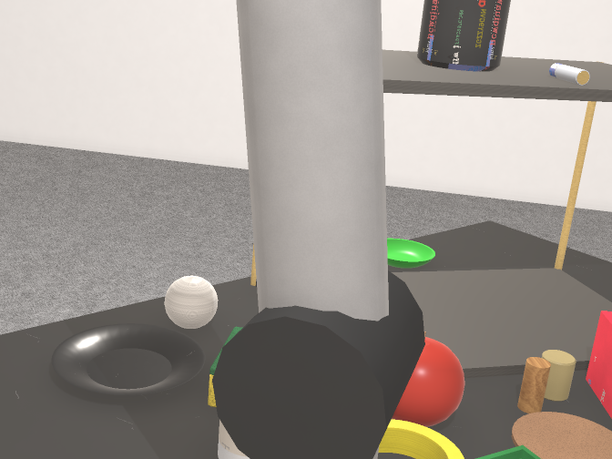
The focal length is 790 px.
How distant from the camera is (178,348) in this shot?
780 millimetres

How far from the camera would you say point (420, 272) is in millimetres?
1041

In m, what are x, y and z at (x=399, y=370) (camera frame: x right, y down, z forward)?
(0.048, 0.072, 0.406)

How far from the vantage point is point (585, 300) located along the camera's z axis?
100.2 cm

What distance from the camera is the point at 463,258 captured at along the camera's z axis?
1.144 m

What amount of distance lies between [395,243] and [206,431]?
0.536 meters

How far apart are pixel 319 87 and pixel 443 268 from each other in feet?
2.515

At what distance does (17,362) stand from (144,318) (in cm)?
15.3

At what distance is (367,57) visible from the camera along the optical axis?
37.0 cm

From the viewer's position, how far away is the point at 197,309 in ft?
2.686

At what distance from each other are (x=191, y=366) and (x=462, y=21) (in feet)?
1.378

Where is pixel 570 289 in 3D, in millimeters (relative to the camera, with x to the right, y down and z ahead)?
(342, 77, 1034)

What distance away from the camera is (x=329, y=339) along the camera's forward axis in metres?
0.376

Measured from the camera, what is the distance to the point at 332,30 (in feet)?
1.171

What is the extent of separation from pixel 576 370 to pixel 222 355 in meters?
0.555

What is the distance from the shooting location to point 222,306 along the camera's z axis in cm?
91.0

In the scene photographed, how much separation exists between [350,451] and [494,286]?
66.8 cm

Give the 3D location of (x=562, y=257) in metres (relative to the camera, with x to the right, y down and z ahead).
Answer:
(0.352, 0.038, 1.097)
